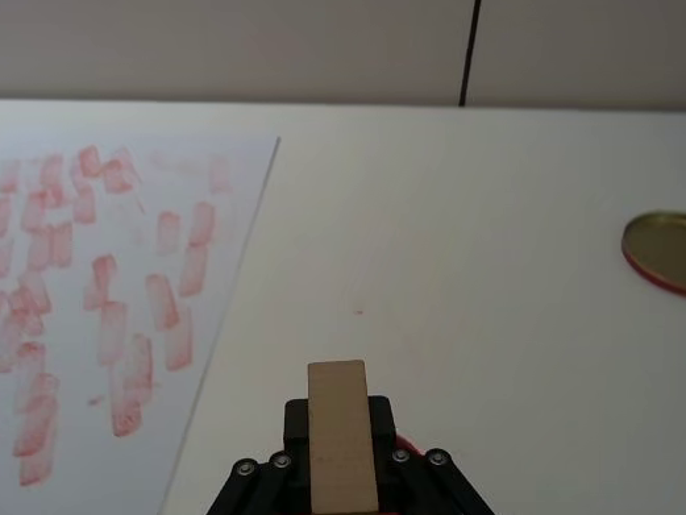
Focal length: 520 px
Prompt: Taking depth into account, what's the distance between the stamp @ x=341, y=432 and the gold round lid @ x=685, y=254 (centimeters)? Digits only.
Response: 23.0

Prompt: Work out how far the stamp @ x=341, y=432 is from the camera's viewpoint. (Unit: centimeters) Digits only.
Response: 14.6

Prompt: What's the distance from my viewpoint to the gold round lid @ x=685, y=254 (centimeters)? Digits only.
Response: 27.8

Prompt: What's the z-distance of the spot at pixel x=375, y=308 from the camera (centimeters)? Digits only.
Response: 26.4

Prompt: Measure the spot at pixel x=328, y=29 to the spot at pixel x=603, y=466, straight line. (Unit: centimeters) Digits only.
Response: 31.1

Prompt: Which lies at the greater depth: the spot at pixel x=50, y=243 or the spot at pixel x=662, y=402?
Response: spot at pixel x=50, y=243

